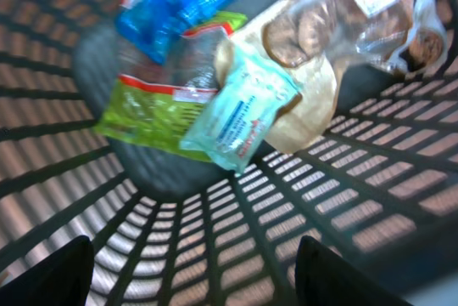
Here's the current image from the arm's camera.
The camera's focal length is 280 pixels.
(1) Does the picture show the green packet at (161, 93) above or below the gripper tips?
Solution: In the picture, the green packet at (161, 93) is above the gripper tips.
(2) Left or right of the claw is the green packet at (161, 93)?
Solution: That's left.
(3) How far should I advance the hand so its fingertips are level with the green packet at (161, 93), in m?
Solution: Approximately 0.22 m.
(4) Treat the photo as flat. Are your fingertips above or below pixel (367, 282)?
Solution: The fingertips appear above pixel (367, 282) in the photo.
